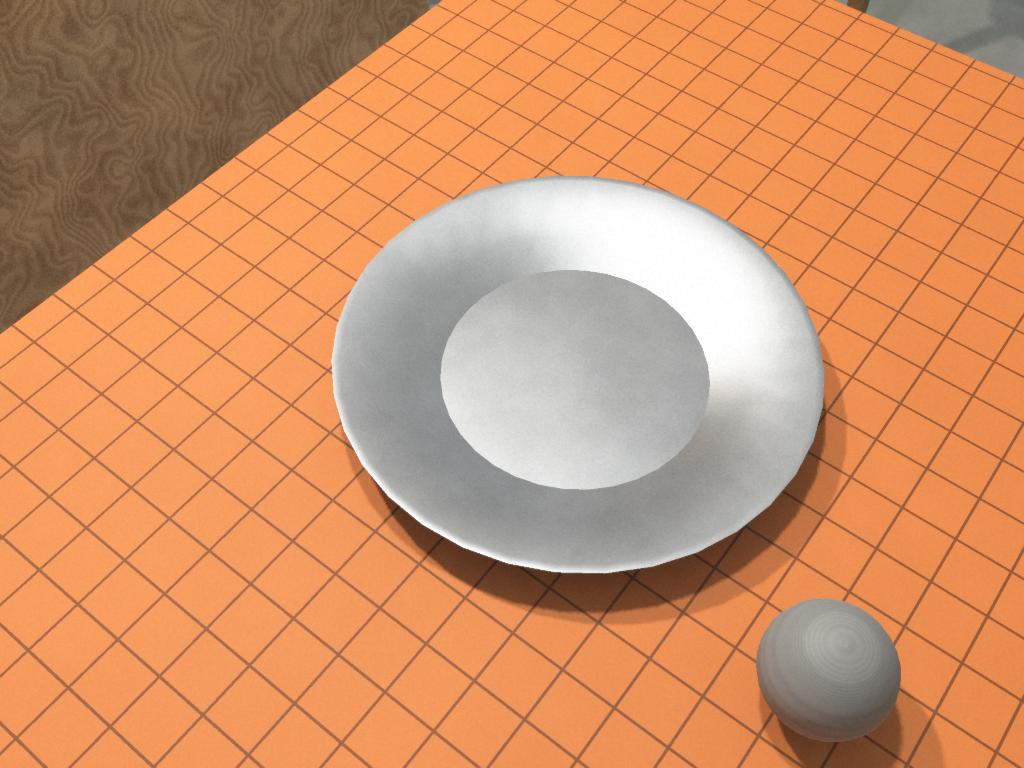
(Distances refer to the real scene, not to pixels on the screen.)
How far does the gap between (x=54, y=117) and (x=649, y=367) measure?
0.359m

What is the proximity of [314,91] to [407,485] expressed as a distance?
438 millimetres

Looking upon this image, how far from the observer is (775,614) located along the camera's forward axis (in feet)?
1.175

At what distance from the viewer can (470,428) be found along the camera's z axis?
39.6 cm

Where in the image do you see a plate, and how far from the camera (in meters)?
(578, 374), 0.410 meters

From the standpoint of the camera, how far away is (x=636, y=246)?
17.35 inches

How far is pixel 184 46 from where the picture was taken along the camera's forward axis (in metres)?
0.608

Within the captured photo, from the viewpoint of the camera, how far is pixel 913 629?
1.166 feet

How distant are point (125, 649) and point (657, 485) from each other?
0.190 m

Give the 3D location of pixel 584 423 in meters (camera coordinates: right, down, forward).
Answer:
(0.027, 0.015, 0.397)

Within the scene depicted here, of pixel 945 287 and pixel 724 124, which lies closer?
pixel 945 287

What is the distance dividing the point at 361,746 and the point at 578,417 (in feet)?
0.464

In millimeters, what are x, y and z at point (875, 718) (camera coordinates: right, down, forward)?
(107, 98, 309)

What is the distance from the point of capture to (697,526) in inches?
14.10

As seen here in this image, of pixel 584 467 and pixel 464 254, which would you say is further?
pixel 464 254

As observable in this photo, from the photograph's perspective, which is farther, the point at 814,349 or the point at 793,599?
the point at 814,349

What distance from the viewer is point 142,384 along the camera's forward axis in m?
0.412

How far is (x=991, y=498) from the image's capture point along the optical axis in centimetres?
38.4
